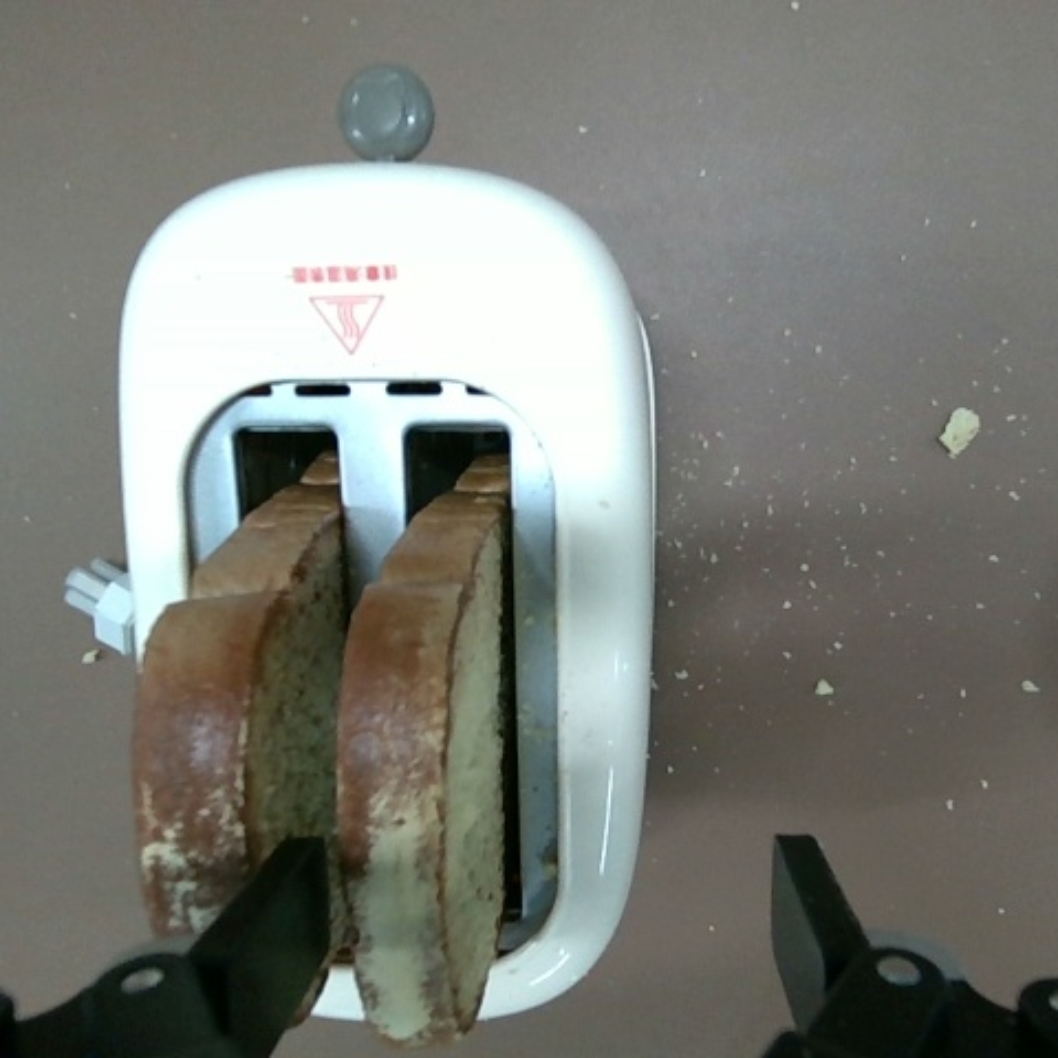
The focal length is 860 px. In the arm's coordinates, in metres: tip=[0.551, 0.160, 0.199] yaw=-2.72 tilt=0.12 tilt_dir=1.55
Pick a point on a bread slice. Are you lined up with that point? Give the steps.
Bread slice: at (417, 699)
Where the gripper would land: (572, 756)
Offset right in the image ≈ -0.021 m
Offset up in the image ≈ 0.037 m
Image right, in the arm's axes = (cos(yaw), sin(yaw)) = (cos(-2.72), sin(-2.72)) = (-0.912, -0.409)
Image up, in the arm's axes = (-sin(yaw), cos(yaw)) = (0.409, -0.912)
Move = offset right × image right + offset up × image up = -0.021 × (-0.912, -0.409) + 0.037 × (0.409, -0.912) = (0.034, -0.025) m
Goal = tip + move = (0.551, 0.160) + (0.034, -0.025) = (0.585, 0.135) m
Distance to move = √(0.034² + (-0.025)²) = 0.042 m
Lined up (within 0.02 m)? 0.042 ≥ 0.02, so no
